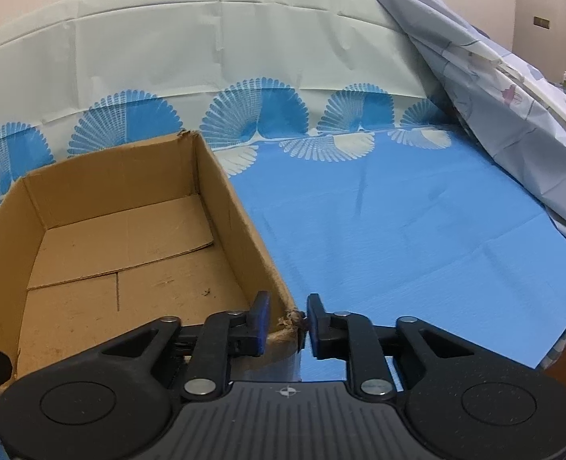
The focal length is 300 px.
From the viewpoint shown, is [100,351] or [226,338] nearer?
[100,351]

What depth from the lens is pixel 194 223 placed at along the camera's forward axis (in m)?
0.381

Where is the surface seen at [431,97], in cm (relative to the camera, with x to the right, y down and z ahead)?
(46.9, -42.1, 80.0)

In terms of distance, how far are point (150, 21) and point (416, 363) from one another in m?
0.695

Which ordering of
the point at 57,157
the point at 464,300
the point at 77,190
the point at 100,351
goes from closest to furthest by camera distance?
the point at 100,351 → the point at 464,300 → the point at 77,190 → the point at 57,157

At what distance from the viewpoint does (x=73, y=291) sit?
0.284m

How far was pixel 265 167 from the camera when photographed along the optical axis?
0.569 metres

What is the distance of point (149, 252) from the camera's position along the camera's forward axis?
340mm

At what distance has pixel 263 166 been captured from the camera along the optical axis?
22.55 inches

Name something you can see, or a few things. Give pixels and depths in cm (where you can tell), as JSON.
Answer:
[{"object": "box", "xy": [227, 217]}, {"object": "blue cloth", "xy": [411, 221], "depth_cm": 44.4}, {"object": "pale crumpled sheet", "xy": [531, 129], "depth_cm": 50.2}]

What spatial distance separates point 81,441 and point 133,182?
417 mm

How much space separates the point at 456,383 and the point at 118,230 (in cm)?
41.7

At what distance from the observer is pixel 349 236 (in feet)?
1.355

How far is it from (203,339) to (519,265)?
47.5 centimetres

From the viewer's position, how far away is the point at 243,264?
0.826 feet

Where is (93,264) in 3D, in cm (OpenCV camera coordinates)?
(-23.6, 4.3, 31.9)

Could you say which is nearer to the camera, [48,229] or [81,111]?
[48,229]

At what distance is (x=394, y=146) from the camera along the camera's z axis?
0.678 meters
